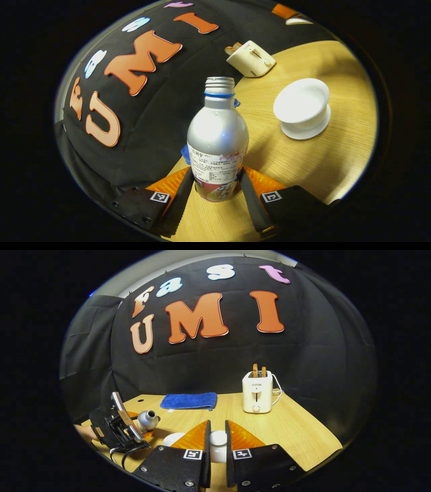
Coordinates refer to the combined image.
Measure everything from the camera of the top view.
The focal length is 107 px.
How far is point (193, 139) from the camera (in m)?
0.08
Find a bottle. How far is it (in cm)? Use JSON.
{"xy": [218, 141], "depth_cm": 7.6}
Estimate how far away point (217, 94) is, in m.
0.08
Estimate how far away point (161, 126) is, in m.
0.46
